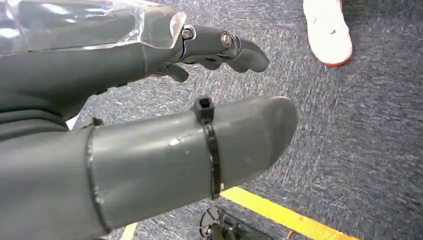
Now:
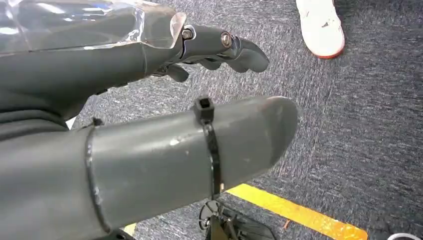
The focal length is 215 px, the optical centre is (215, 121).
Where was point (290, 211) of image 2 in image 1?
[293, 221]
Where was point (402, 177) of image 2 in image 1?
[410, 190]
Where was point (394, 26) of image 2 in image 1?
[403, 35]
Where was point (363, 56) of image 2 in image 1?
[371, 65]
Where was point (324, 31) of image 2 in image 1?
[332, 38]
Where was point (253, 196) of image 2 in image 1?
[255, 204]
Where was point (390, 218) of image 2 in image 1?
[397, 233]
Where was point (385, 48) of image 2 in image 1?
[394, 57]
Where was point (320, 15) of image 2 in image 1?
[328, 22]
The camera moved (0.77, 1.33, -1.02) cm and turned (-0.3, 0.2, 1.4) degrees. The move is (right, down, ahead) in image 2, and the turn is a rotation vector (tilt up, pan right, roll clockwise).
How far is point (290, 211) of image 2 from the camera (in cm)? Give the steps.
Same point in image 1: (293, 221)
Lens distortion: small
Corrected for the turn = (293, 221) rotated by (0.3, -0.2, -1.4) degrees = (294, 218)
Shift in y = 218 - 211 = 7 px, too small to triangulate
Depth ≈ 55.5 cm
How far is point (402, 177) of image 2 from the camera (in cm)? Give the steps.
Same point in image 1: (410, 190)
Lens distortion: small
Corrected for the turn = (410, 190) rotated by (0.3, -0.2, -1.4) degrees = (410, 184)
Shift in x = 410 - 402 = 8 px, too small to triangulate
Depth ≈ 47.6 cm
